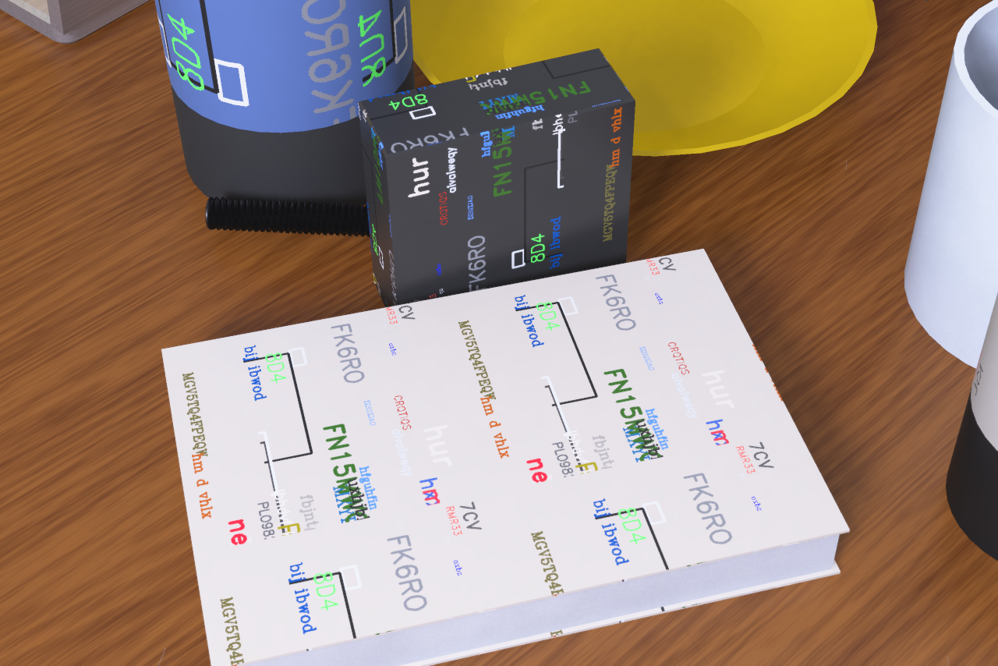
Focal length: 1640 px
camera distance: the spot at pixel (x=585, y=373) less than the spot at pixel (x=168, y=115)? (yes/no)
yes
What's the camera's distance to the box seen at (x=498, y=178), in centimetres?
51.1 cm
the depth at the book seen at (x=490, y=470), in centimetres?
47.8 cm
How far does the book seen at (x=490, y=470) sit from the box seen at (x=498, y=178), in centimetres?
9.4 cm
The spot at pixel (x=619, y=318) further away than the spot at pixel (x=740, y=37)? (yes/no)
no
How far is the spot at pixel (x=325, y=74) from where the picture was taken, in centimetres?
54.8 cm
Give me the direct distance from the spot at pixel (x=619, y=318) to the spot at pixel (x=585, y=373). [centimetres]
2.7 cm
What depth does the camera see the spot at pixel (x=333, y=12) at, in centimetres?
53.3 cm
